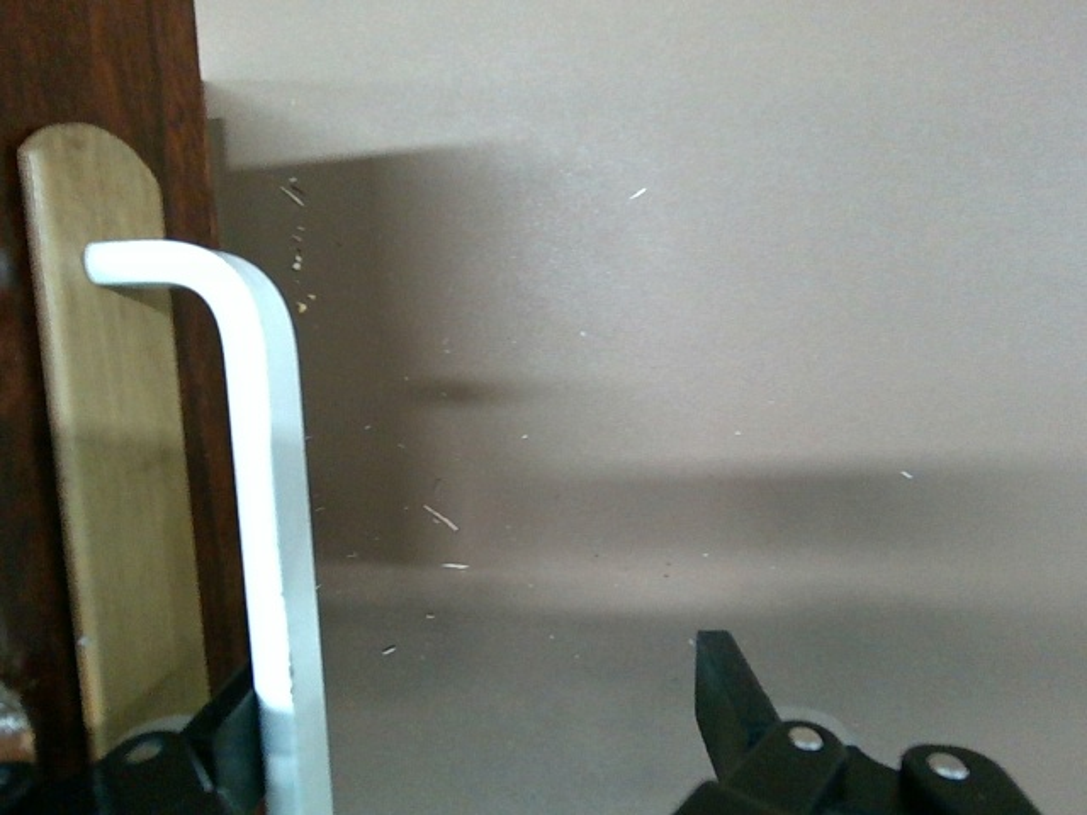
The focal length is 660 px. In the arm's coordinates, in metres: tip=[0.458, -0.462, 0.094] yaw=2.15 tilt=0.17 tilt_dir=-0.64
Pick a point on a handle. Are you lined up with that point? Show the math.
Handle: pixel (281, 510)
Going straight down, the gripper lands at: (564, 532)
Error right in the image: about -0.029 m
Error up in the image: about 0.052 m
Image right, in the arm's axes = (cos(yaw), sin(yaw)) = (cos(2.15), sin(2.15)) = (-0.547, 0.837)
Image up, in the arm's axes = (-sin(yaw), cos(yaw)) = (-0.837, -0.547)
Move = error right * image right + error up * image up = -0.029 * (-0.547, 0.837) + 0.052 * (-0.837, -0.547) = (-0.028, -0.053) m
Goal = tip + move = (0.458, -0.462) + (-0.028, -0.053) = (0.430, -0.515) m
Length of the move = sqrt((-0.028)^2 + (-0.053)^2) = 0.060 m
Lined up (within 0.02 m)? 0.060 >= 0.02, so no
